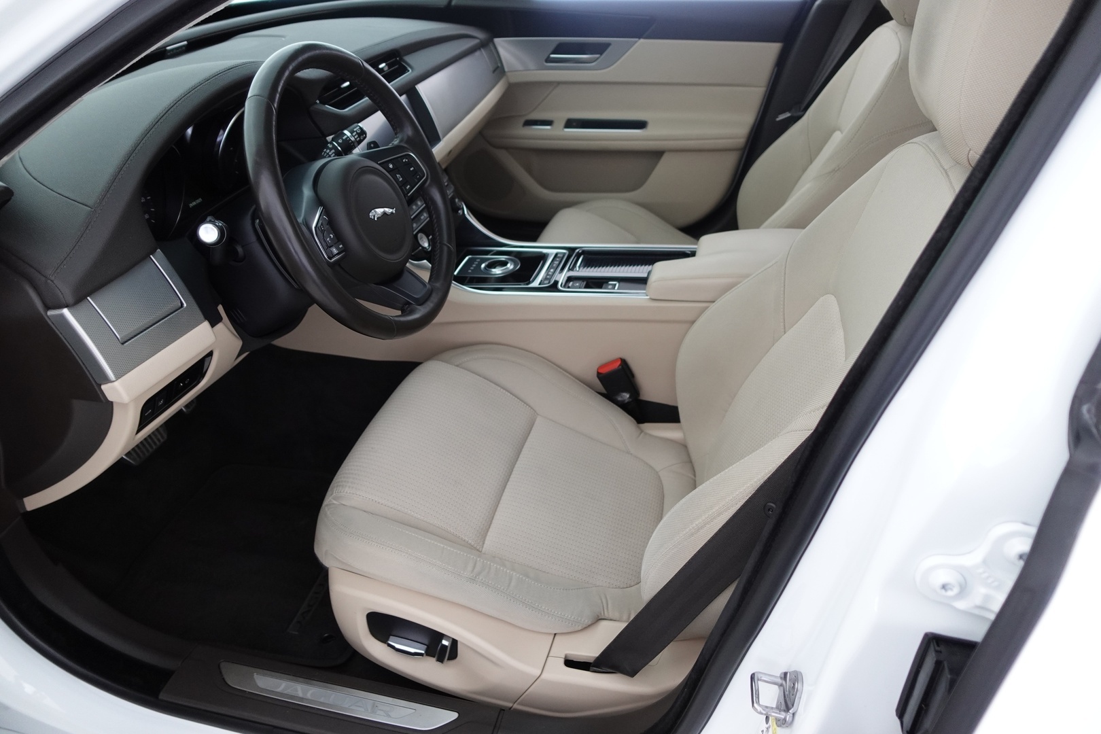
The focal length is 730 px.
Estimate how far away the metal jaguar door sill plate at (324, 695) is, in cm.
91.8
